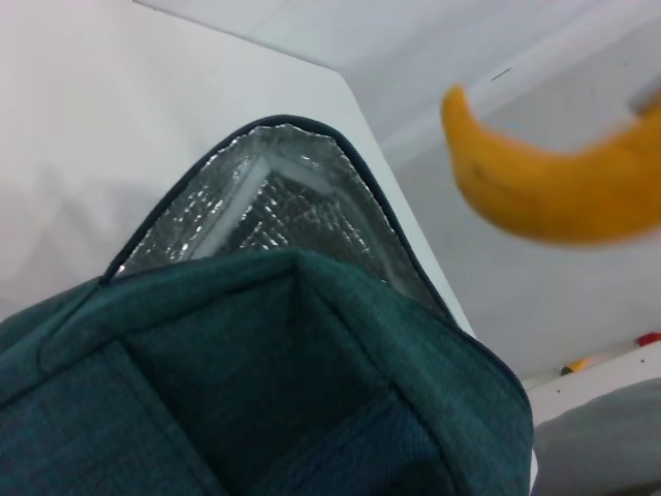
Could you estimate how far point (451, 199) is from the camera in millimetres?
1592

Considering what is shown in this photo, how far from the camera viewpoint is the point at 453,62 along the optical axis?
101.3 centimetres

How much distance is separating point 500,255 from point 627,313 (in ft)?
1.050

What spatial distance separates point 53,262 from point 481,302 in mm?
1414

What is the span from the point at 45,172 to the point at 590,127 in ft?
4.466

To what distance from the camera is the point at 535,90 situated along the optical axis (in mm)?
1471

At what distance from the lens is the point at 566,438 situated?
966 millimetres

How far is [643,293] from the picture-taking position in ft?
4.892

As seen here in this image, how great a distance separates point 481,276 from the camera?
1.606m

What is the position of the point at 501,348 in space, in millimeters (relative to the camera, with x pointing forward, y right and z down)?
(1631, 457, 253)

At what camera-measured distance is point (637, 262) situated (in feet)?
4.853

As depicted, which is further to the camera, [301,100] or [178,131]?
[301,100]

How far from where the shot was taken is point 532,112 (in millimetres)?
1484

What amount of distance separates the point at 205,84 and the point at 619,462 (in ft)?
2.521

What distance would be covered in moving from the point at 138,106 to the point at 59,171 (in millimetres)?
106

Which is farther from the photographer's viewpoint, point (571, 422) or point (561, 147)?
point (561, 147)

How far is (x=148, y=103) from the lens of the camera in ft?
1.487

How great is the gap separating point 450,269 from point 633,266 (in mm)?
421

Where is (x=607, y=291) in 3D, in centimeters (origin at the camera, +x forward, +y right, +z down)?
(151.5, 67.7, 9.8)

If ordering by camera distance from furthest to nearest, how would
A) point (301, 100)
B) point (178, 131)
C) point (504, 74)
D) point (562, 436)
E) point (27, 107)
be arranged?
point (504, 74) > point (562, 436) > point (301, 100) > point (178, 131) > point (27, 107)

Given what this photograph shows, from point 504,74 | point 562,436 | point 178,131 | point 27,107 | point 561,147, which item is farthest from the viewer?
point 561,147

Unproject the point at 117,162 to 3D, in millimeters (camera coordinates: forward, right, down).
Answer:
(396, -130, -55)

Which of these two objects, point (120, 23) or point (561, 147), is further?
point (561, 147)
